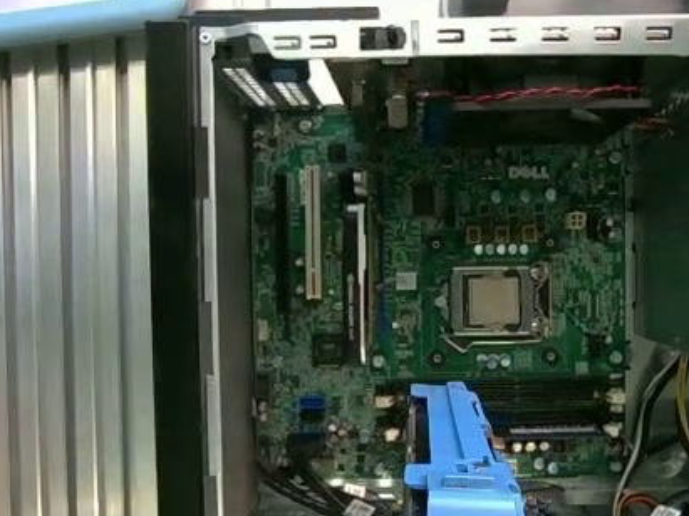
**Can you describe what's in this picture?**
It shows the inside of an open desktop computer case with a green motherboard, a bare processor in its socket, expansion slots, cables, and a blue plastic part near the bottom, next to a ridged metallic surface on the left.

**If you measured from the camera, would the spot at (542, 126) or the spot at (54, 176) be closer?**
spot at (542, 126)

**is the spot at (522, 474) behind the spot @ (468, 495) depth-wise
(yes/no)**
yes

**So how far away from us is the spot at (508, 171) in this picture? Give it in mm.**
426

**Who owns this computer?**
Can't tell from the photo.

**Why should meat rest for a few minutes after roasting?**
Resting helps the meat hold on to its juices when it is cut.

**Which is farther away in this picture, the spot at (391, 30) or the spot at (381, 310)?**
spot at (381, 310)

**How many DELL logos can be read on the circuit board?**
There is one DELL logo on the board.

